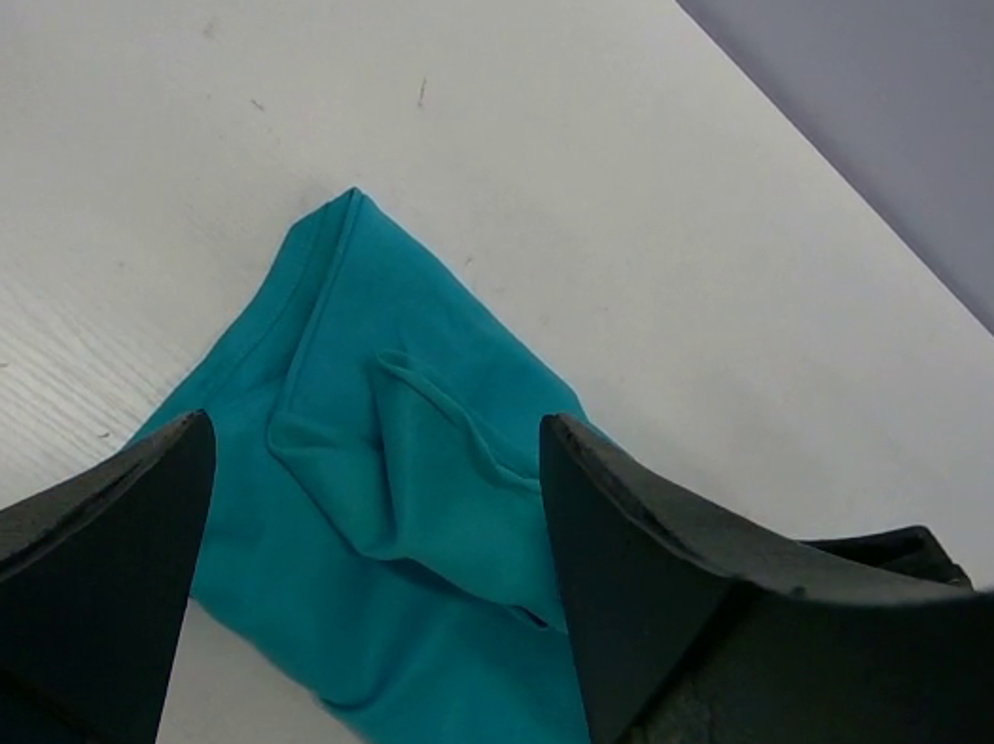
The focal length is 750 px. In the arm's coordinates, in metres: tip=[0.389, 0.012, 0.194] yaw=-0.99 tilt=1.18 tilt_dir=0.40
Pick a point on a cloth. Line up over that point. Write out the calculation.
Cloth: pixel (375, 549)
Spot straight below the gripper: (228, 478)
Error right in the picture: about 0.057 m
Error up in the picture: about -0.026 m
Picture right, in the arm's axes = (cos(yaw), sin(yaw)) = (cos(-0.99), sin(-0.99)) = (0.549, -0.836)
Picture up, in the arm's axes = (-sin(yaw), cos(yaw)) = (0.836, 0.549)
Move = error right * picture right + error up * picture up = 0.057 * (0.549, -0.836) + (-0.026) * (0.836, 0.549) = (0.010, -0.062) m
Goal = tip + move = (0.389, 0.012) + (0.010, -0.062) = (0.399, -0.050) m
Distance to move = sqrt(0.010^2 + (-0.062)^2) = 0.063 m
Lined up already (within 0.02 m)? 0.063 >= 0.02, so no
